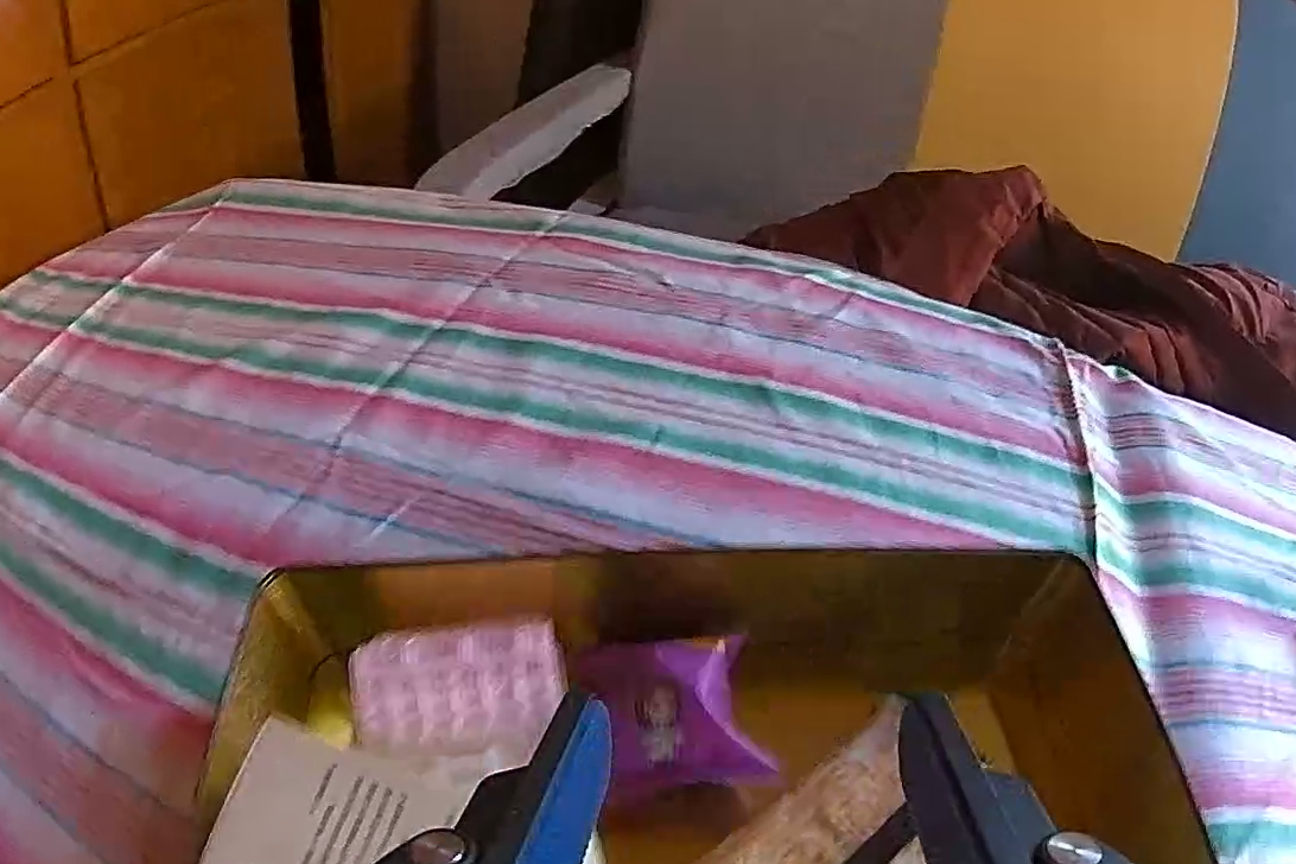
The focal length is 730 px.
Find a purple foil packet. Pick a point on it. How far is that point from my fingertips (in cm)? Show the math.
Where the fingertips would meet: at (751, 705), depth ≈ 13.1 cm
Purple foil packet: at (666, 694), depth ≈ 21.1 cm
Forward = object depth - fingertip depth = 21.1 - 13.1 = 8.0 cm
Right of the fingertips ≈ -2.5 cm
Down from the fingertips ≈ 1.8 cm
Total distance = √(forward² + right² + down²) = √(8.0² + (-2.5)² + 1.8²) = 8.6 cm
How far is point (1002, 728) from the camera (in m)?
0.250
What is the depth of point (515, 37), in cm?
103.4
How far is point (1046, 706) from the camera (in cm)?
24.5
